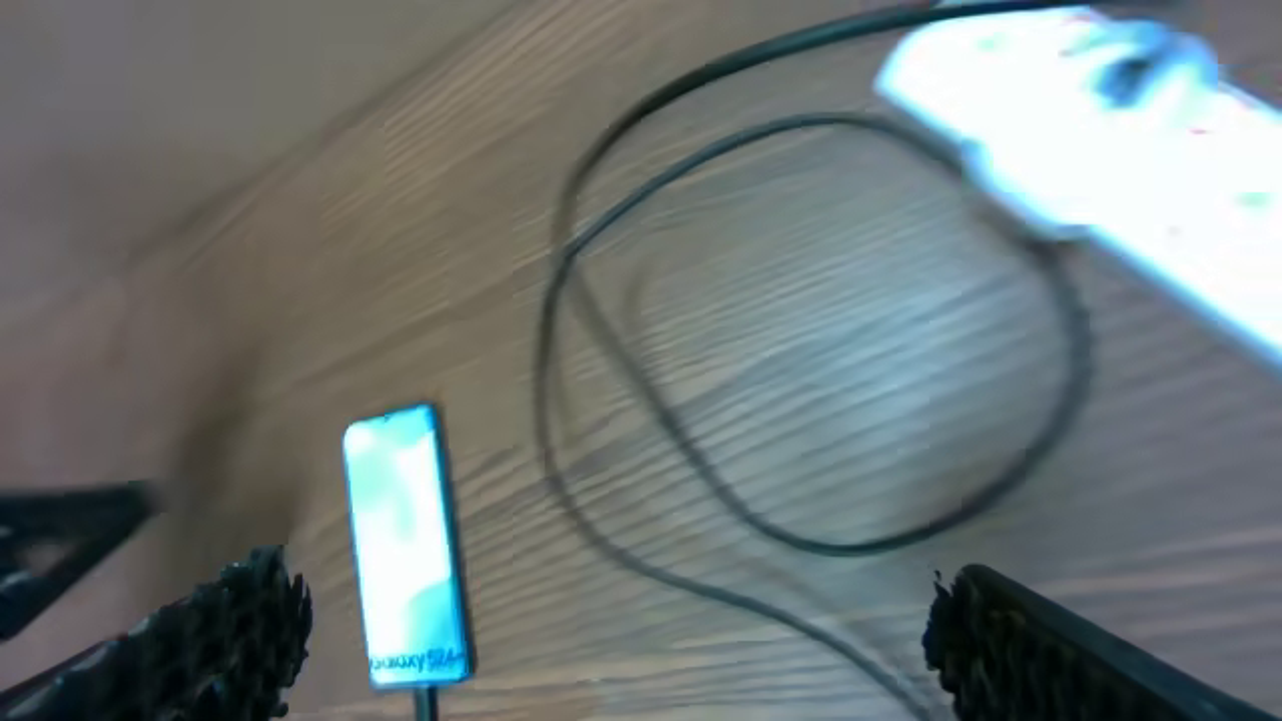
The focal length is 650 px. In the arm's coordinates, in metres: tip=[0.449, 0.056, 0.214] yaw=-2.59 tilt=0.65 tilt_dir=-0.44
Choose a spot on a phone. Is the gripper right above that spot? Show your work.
Phone: pixel (421, 653)
Spot straight below the gripper: (823, 479)
Gap right in the picture ~ -0.225 m
Gap up in the picture ~ -0.107 m
Picture right, in the arm's axes = (cos(yaw), sin(yaw)) = (cos(-2.59), sin(-2.59)) = (-0.852, -0.524)
Picture up, in the arm's axes = (-sin(yaw), cos(yaw)) = (0.524, -0.852)
Move = gap right * picture right + gap up * picture up = -0.225 * (-0.852, -0.524) + (-0.107) * (0.524, -0.852) = (0.136, 0.209) m
Goal = tip + move = (0.449, 0.056) + (0.136, 0.209) = (0.585, 0.265) m
Distance to move = sqrt(0.136**2 + 0.209**2) = 0.249 m
Lined up (within 0.02 m)? 0.249 >= 0.02, so no
